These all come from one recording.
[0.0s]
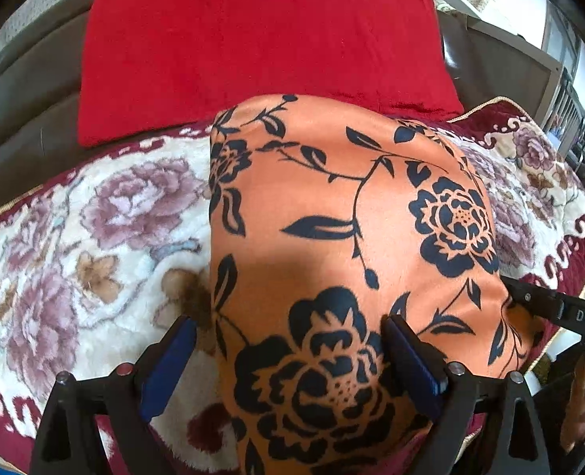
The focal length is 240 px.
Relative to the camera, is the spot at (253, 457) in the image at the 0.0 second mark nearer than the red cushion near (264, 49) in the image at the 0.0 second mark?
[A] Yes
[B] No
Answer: A
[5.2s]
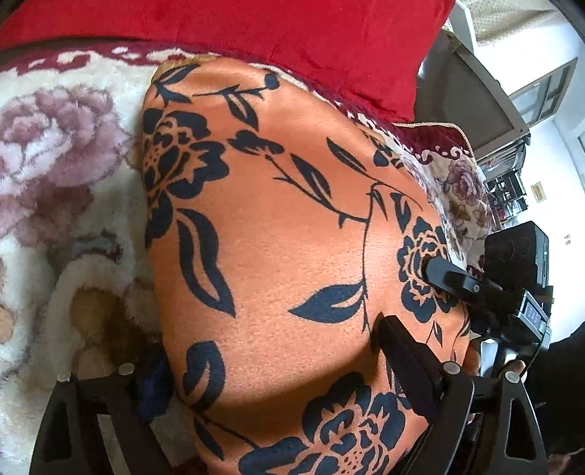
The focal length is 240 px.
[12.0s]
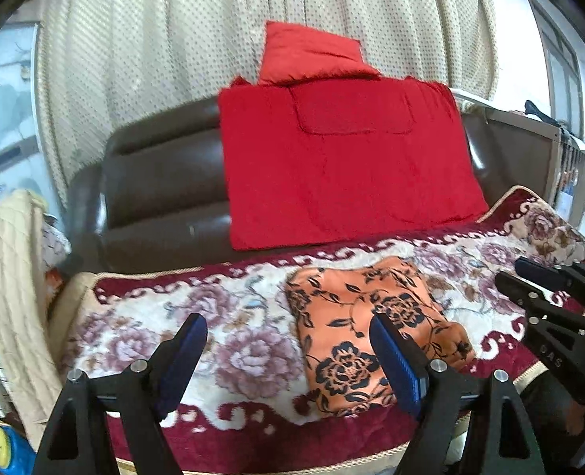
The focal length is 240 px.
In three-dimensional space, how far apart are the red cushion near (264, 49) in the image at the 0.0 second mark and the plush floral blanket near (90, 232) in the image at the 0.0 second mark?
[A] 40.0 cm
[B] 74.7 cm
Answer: A
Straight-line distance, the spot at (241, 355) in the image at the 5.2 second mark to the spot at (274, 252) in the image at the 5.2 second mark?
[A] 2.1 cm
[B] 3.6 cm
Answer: B
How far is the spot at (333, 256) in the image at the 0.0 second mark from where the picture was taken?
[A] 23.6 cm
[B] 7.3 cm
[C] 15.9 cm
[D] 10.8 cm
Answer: D
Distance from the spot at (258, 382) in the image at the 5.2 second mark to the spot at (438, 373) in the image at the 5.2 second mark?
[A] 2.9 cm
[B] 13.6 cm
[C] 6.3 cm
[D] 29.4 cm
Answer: C
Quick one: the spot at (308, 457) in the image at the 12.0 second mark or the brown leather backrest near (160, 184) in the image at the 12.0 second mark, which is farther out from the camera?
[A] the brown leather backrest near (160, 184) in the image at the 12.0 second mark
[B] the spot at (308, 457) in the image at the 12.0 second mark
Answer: A
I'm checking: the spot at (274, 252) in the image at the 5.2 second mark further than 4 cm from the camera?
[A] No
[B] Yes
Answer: B
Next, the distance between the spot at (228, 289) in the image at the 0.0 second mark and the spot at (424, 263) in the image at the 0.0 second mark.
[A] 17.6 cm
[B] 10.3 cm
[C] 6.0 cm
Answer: B
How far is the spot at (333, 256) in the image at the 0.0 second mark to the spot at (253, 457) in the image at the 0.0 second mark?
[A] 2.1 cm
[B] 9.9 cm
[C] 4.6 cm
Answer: B
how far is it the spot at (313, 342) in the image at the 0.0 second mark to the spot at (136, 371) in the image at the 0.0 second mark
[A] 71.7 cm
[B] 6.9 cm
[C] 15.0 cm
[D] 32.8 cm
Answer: B
